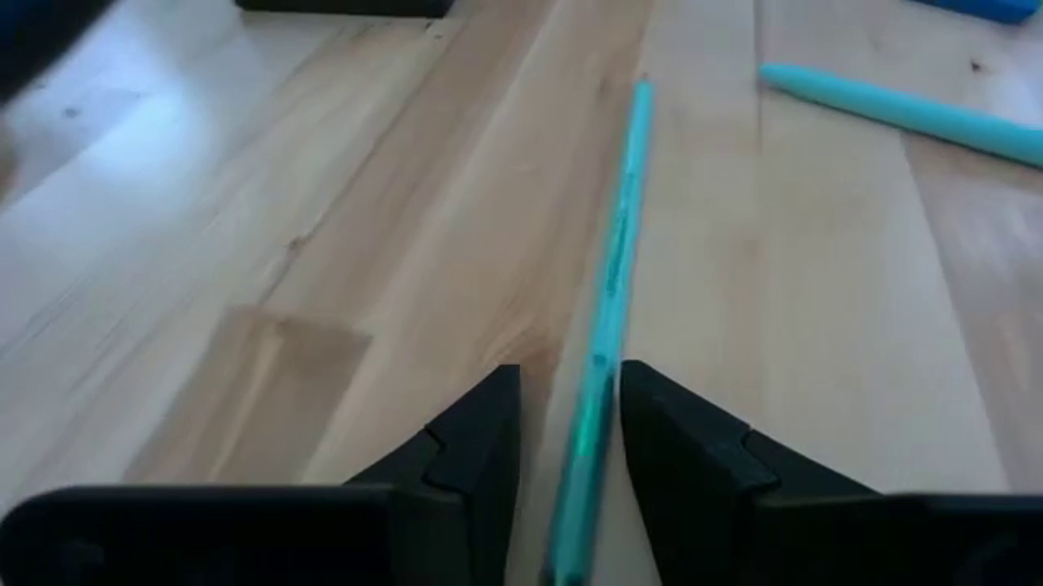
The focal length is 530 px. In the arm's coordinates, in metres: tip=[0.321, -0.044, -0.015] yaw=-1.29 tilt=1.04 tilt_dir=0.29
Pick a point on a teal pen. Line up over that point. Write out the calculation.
Teal pen: at (972, 129)
Going straight down, the gripper lands at: (573, 392)
Error right in the image ≈ 0.116 m
Error up in the image ≈ 0.075 m
Image right, in the arm's axes = (cos(yaw), sin(yaw)) = (cos(-1.29), sin(-1.29)) = (0.277, -0.961)
Image up, in the arm's axes = (-sin(yaw), cos(yaw)) = (0.961, 0.277)
Move = error right * image right + error up * image up = 0.116 * (0.277, -0.961) + 0.075 * (0.961, 0.277) = (0.104, -0.091) m
Goal = tip + move = (0.321, -0.044) + (0.104, -0.091) = (0.425, -0.135) m
Distance to move = sqrt(0.104^2 + (-0.091)^2) = 0.138 m
Lined up already (within 0.02 m)? 0.138 >= 0.02, so no
